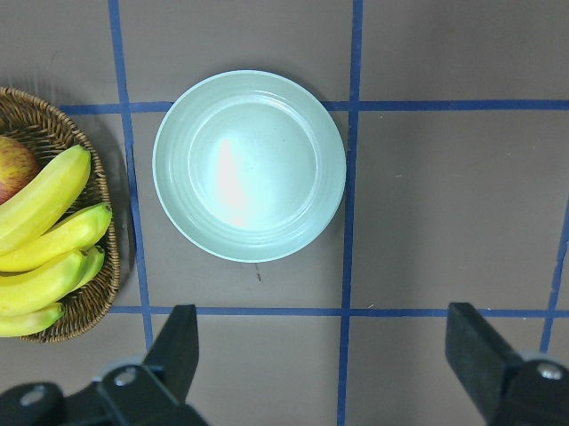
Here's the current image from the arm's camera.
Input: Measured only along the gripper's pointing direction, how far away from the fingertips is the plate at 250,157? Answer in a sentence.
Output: The approach-axis offset between the TCP and the plate at 250,157 is 29.4 cm.
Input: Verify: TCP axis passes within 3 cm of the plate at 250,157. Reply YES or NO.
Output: NO
